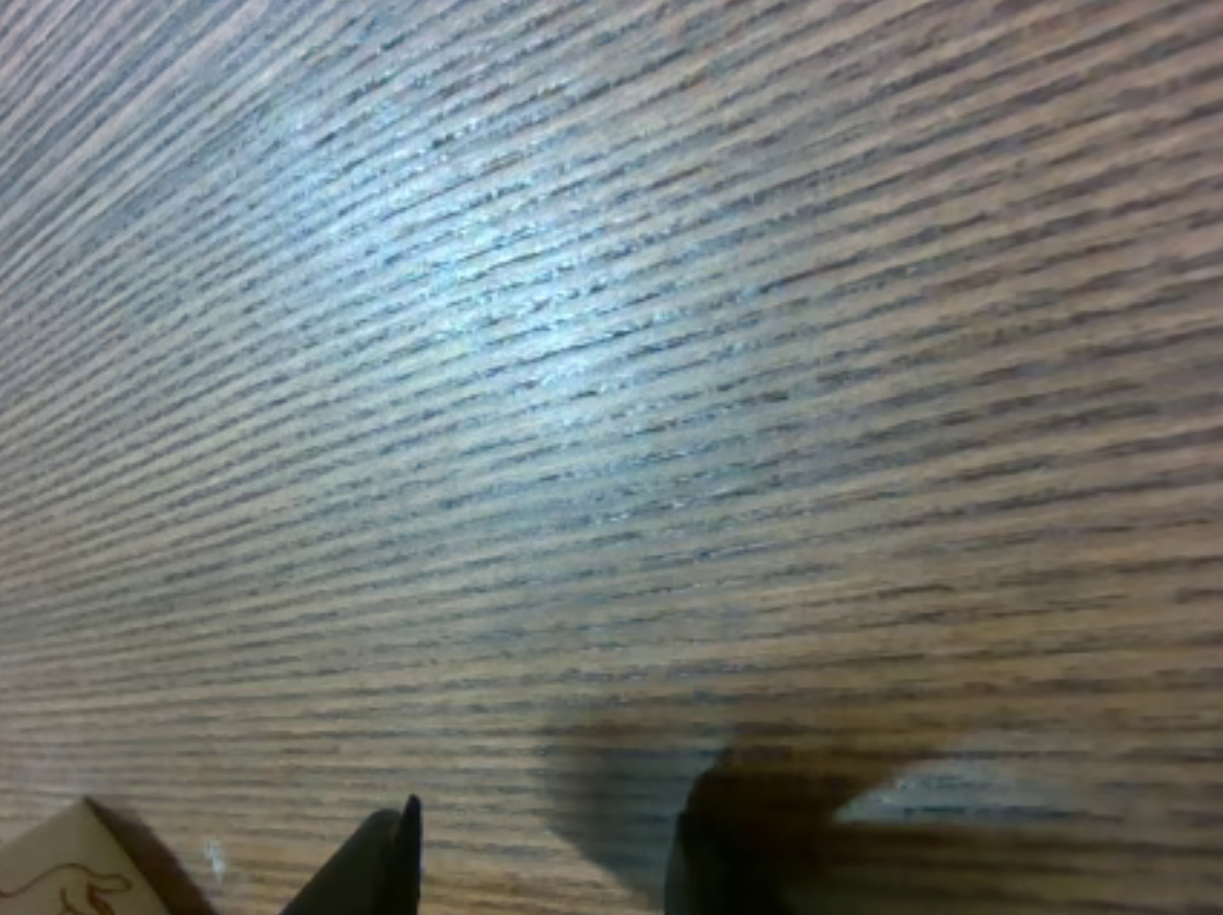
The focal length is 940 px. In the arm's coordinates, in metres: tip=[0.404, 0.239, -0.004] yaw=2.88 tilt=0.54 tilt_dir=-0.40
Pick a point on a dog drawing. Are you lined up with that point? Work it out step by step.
Dog drawing: at (21, 913)
Going straight down, the gripper lands at: (585, 808)
Gap right in the image ≈ -0.093 m
Gap up in the image ≈ -0.047 m
Image right, in the arm's axes = (cos(yaw), sin(yaw)) = (cos(2.88), sin(2.88)) = (-0.966, 0.259)
Image up, in the arm's axes = (-sin(yaw), cos(yaw)) = (-0.259, -0.966)
Move = gap right * image right + gap up * image up = -0.093 * (-0.966, 0.259) + (-0.047) * (-0.259, -0.966) = (0.102, 0.021) m
Goal = tip + move = (0.404, 0.239) + (0.102, 0.021) = (0.506, 0.260) m
Distance to move = sqrt(0.102^2 + 0.021^2) = 0.104 m
Lined up (within 0.02 m)? 0.104 >= 0.02, so no
